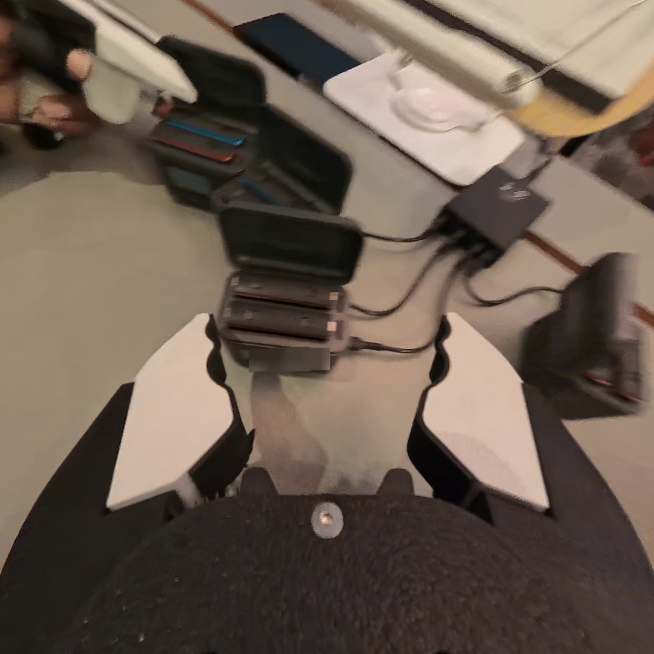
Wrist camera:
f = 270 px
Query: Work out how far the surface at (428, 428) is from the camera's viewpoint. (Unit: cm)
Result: About 7.0 centimetres
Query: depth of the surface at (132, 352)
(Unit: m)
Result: About 0.185 metres
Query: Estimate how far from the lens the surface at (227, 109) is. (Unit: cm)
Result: About 20.9 centimetres
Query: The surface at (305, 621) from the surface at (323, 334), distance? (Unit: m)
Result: About 0.119 metres
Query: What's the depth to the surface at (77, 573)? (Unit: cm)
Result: About 4.6 centimetres
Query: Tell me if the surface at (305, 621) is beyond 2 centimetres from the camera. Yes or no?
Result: Yes
